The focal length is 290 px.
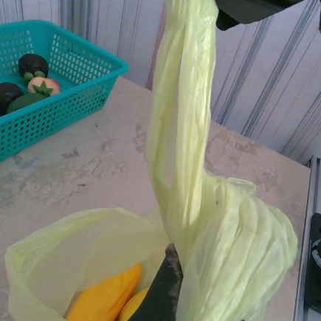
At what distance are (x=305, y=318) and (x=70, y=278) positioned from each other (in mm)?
327

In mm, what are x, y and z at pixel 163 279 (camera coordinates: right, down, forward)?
(1, 34, 82)

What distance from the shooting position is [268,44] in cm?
62.4

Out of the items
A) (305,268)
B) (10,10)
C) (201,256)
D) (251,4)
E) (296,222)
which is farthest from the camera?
(10,10)

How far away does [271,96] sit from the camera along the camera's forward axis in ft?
2.232

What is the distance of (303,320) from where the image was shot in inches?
15.34

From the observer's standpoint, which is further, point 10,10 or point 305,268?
point 10,10

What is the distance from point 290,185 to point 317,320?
10.93 inches

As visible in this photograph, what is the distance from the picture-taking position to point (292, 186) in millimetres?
601

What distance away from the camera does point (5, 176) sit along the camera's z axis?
461mm

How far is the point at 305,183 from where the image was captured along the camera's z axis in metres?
0.619

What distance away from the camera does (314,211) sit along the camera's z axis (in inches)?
21.89

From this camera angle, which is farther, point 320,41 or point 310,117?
point 310,117

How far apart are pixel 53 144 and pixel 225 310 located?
51.4cm

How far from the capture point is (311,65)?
1.988 ft

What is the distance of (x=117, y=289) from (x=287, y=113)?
1.868 ft

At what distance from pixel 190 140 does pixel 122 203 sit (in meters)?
0.387

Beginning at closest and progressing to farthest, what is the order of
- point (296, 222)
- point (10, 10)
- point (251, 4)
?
point (251, 4) → point (296, 222) → point (10, 10)

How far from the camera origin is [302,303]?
408 millimetres

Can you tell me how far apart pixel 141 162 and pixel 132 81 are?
14.77 inches

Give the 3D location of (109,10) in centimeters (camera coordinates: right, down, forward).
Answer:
(-13.5, -39.3, 75.8)

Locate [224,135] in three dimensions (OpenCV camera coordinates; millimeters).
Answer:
(153, -60, 683)

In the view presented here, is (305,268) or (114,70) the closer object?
(305,268)
